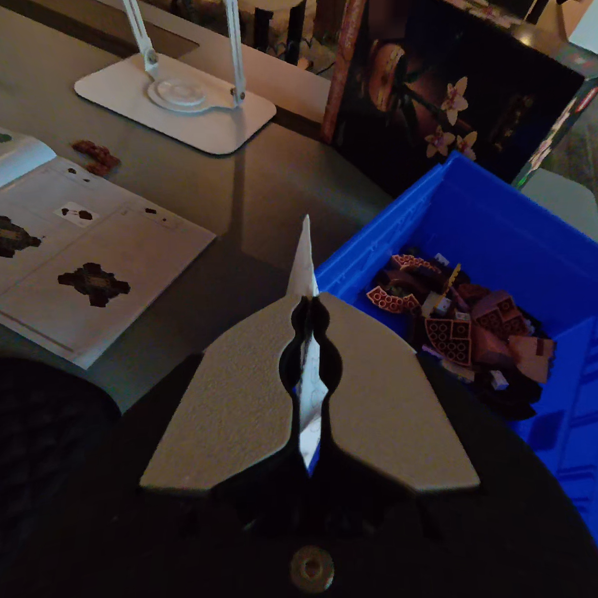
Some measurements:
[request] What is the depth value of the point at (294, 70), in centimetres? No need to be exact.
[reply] 64 cm
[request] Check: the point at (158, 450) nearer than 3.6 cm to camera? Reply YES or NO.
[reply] NO
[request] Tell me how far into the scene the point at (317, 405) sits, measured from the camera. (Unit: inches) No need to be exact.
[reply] 6 in
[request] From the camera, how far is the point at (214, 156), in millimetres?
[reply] 460 mm
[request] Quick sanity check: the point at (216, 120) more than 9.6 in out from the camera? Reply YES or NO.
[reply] YES
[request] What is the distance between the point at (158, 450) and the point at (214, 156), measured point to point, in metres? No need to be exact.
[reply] 0.45 m
